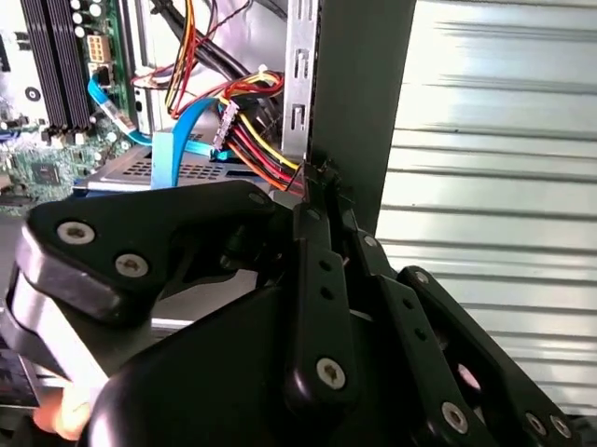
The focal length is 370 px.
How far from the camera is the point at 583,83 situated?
1.012ft

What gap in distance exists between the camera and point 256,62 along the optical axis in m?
0.304

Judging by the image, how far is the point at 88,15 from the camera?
0.281 m

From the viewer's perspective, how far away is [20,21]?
11.23 inches

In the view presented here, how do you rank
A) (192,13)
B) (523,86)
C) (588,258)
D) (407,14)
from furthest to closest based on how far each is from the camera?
(588,258)
(523,86)
(192,13)
(407,14)

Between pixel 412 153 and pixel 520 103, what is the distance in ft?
0.324

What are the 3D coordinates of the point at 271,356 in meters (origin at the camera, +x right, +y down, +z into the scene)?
(-0.005, 0.026, 0.071)

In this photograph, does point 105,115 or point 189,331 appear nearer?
point 189,331

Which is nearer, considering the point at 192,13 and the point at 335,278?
the point at 335,278

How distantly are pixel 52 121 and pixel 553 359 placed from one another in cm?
60.3

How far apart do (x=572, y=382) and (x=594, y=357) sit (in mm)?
46

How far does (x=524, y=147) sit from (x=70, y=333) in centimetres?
37.8

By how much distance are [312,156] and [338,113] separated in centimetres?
2.3

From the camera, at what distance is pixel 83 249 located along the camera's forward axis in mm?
67

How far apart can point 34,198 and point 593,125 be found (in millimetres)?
521

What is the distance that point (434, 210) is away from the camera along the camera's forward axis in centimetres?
36.8

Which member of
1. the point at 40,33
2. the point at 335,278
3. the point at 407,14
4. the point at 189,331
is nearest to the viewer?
the point at 189,331

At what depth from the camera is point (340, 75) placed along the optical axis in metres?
0.152

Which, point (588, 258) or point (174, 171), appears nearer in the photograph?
point (174, 171)

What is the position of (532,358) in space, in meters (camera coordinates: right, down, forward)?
(0.291, 0.171, 0.452)

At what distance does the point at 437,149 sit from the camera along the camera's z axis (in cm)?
33.9

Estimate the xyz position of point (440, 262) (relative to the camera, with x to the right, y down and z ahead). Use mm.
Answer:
(154, 44, 395)

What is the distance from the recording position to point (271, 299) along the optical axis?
0.085 meters
